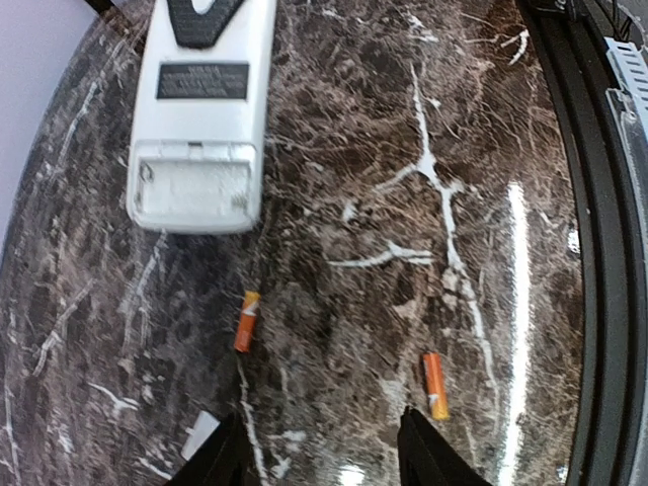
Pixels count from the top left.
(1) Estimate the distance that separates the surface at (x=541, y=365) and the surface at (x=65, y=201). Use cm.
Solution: Approx. 50.4 cm
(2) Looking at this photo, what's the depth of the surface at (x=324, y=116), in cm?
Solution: Approx. 27.3 cm
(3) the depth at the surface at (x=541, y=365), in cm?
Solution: Approx. 18.3 cm
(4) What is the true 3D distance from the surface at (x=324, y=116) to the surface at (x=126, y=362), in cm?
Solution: Approx. 27.6 cm
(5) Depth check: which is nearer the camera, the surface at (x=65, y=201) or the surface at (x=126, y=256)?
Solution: The surface at (x=126, y=256)
